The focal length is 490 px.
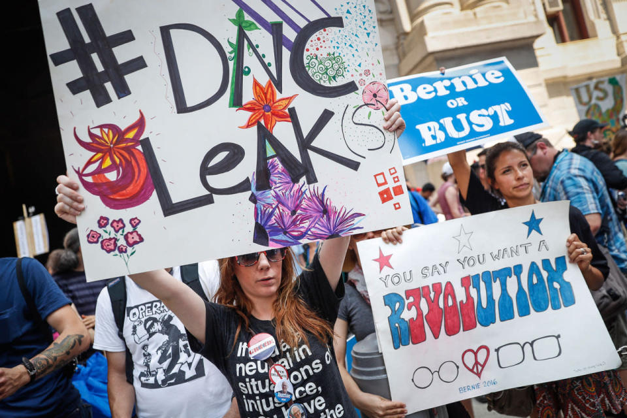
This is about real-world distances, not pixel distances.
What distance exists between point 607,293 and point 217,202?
208 cm

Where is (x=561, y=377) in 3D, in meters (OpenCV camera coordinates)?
(1.17, 0.79, 2.29)

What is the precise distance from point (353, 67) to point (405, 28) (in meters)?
7.49

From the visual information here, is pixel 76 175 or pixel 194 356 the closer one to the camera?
pixel 76 175

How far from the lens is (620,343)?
2641mm

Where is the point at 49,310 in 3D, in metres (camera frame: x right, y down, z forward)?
(-1.25, 0.48, 2.31)

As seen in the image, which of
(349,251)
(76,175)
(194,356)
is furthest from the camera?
(349,251)

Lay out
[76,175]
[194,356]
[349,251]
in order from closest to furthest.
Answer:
[76,175]
[194,356]
[349,251]

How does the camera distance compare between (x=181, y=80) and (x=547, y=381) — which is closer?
(x=181, y=80)

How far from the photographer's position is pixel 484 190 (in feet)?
9.28

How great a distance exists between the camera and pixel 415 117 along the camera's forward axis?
2850 mm

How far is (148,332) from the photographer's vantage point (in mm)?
2256

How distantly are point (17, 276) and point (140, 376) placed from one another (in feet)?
2.48

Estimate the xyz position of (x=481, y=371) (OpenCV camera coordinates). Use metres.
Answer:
(0.79, 0.77, 2.29)

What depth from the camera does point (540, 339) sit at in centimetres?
234

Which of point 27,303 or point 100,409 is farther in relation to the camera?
point 100,409

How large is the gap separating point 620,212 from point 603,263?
2185 mm

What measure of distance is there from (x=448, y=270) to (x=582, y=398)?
2.96 ft

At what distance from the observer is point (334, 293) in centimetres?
196

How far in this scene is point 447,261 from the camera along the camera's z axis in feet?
7.86

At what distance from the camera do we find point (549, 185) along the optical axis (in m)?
3.29

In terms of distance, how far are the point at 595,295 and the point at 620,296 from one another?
134mm

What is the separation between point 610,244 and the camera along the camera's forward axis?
3.14 m
